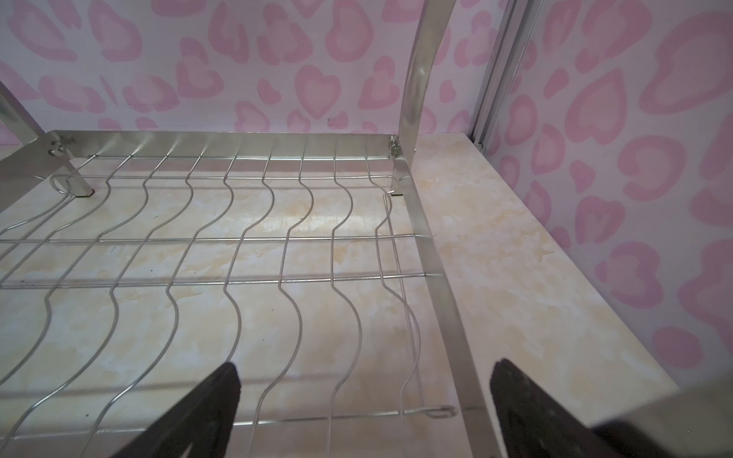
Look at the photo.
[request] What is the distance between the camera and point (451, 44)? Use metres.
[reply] 0.400m.
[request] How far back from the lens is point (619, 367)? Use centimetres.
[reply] 19.9cm.
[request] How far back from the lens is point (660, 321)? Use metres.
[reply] 0.250m.
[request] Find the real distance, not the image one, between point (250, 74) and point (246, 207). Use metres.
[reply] 0.217m.
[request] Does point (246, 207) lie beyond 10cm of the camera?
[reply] Yes.
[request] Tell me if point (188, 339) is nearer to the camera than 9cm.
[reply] No.
